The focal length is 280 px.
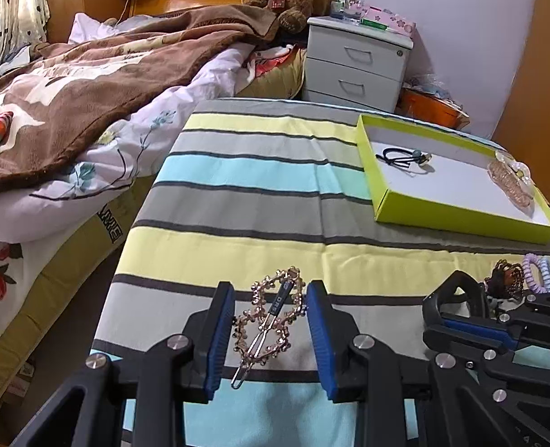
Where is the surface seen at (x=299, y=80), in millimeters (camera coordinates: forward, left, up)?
(995, -98, 567)

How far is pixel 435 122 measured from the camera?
1.089 metres

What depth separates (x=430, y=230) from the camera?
232mm

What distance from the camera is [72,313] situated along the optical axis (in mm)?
430

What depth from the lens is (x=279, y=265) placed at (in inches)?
7.70

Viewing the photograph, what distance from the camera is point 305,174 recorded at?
10.60 inches

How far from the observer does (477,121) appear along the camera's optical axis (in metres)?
1.156

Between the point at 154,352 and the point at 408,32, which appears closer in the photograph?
the point at 154,352

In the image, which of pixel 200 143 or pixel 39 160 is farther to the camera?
pixel 39 160

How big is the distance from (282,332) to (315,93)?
110.5 cm

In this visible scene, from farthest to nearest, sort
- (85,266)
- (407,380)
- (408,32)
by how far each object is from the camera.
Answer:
(408,32) > (85,266) > (407,380)

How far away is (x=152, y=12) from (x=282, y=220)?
2.053m

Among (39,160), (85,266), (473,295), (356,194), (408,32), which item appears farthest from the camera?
(408,32)

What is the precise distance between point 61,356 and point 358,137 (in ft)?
2.053

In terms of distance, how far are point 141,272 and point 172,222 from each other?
51 mm

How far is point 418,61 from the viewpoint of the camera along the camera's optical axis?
43.88 inches

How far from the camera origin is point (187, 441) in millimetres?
110

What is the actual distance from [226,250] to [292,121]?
8.58 inches

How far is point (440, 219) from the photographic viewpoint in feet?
0.724

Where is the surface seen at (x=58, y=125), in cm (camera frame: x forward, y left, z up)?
(39.3, 41.9, 18.9)

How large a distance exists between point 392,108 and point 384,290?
99.0 cm

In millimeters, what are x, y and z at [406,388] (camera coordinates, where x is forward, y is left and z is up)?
(63, -38, -48)

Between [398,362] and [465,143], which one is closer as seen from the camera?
[398,362]
